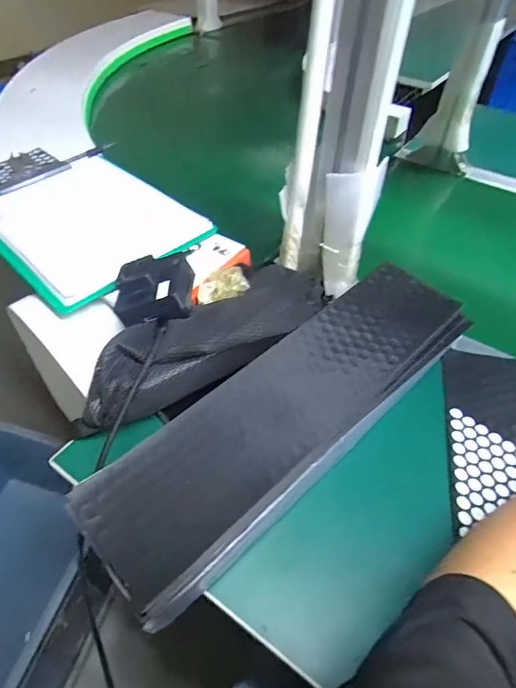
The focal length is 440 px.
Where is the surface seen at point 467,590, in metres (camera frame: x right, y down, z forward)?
(0.113, 0.133, 0.236)

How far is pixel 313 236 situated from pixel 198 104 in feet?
3.19

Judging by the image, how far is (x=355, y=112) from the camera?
0.41 m

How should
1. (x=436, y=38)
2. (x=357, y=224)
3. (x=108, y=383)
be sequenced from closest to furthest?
(x=108, y=383) < (x=357, y=224) < (x=436, y=38)

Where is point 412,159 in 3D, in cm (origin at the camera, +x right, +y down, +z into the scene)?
(30.4, -36.4, 86.2)

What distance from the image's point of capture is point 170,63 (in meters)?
1.32

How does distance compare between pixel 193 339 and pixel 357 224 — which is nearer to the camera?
pixel 193 339

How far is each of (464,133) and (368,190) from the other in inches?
18.28

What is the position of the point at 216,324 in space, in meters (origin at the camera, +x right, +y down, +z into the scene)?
(-0.039, -0.019, 0.418)

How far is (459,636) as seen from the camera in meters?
0.22

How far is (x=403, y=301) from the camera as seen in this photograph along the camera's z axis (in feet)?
1.57

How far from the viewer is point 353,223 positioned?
0.47m

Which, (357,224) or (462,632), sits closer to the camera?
(462,632)

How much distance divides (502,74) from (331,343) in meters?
2.03

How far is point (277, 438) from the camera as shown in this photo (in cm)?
36.1

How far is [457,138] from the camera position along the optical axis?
78.0 centimetres

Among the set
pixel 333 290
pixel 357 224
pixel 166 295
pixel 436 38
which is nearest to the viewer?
pixel 166 295

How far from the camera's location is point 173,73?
130.0 centimetres

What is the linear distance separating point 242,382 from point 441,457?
0.20 metres

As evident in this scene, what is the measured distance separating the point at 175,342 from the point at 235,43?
1571 millimetres

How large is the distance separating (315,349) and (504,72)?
79.23 inches

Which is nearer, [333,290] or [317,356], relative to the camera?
[317,356]

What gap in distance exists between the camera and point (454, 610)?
0.738 feet
